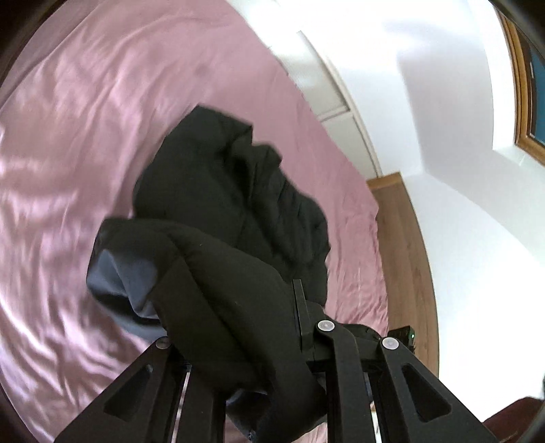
Can you tell how far the spot at pixel x=393, y=112 is from the camera, in feet?

About 3.9 feet.

camera to the spot at pixel x=413, y=235 longer than camera to the spot at pixel x=371, y=164?

No.

Work out how far the spot at pixel x=390, y=75 is from the camera's viewpoint. In feet, please.

About 3.1 feet.

In the actual world, the spot at pixel x=433, y=236 is how far from the spot at pixel x=393, y=112, in feet?

About 3.3 feet.

What depth does the camera see the spot at pixel x=433, y=236 at, in feet?

About 4.2 feet.

Is the spot at pixel x=394, y=253 nearer the camera than the spot at pixel x=228, y=195 is?

No.

